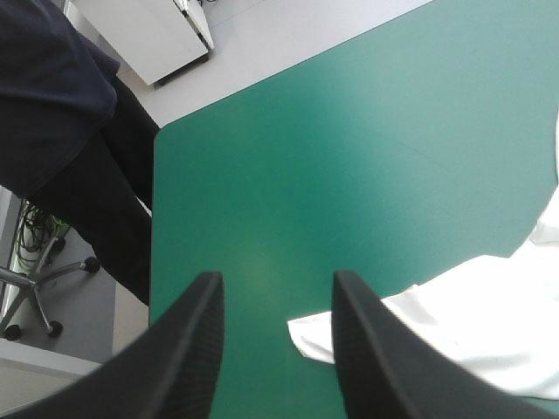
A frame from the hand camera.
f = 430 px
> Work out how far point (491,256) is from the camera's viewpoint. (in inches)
17.6 inches
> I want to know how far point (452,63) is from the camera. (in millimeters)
595 millimeters
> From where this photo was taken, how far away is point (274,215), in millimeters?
592 millimeters
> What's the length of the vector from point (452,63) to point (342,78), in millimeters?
157 millimeters
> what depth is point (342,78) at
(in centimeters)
67.1 centimeters
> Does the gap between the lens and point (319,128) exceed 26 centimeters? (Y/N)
Y
